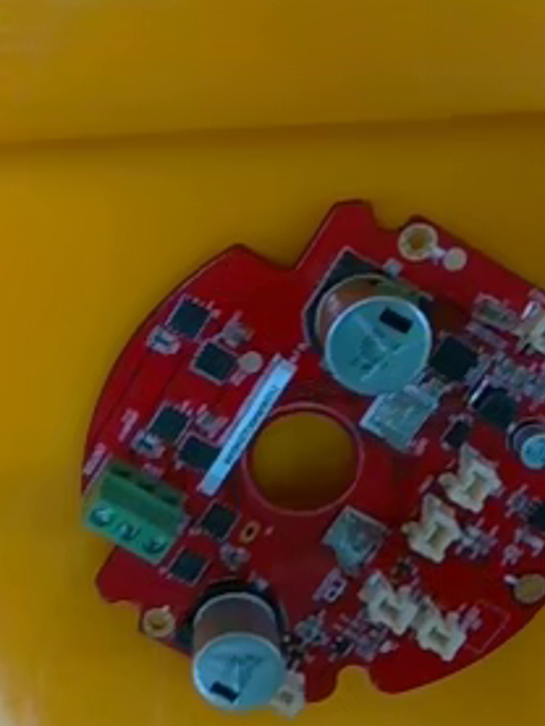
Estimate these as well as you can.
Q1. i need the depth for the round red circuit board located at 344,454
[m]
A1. Approx. 0.188 m

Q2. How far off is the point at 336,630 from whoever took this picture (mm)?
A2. Approx. 196 mm

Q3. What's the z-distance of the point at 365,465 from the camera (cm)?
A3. Approx. 18.6 cm

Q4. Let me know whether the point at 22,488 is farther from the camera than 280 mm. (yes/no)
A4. No

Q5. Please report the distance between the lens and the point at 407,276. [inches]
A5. Approx. 7.0 in

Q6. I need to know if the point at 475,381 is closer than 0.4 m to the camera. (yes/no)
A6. Yes

